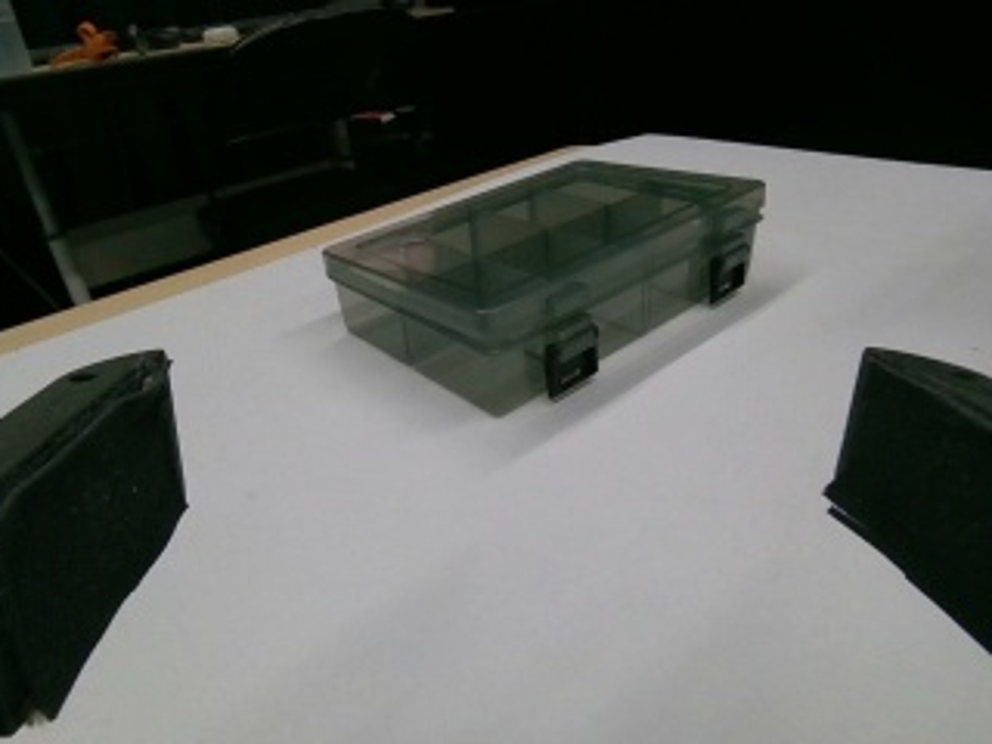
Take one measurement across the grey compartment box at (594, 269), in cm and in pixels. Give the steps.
Actual size ≈ 20.8 cm
Edge pixels: (377, 345), (758, 212)
Size in pixels = √((758 − 377)² + (345 − 212)²) = 404 px
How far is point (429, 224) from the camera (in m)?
0.381
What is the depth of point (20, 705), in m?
0.063
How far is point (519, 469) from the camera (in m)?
0.252
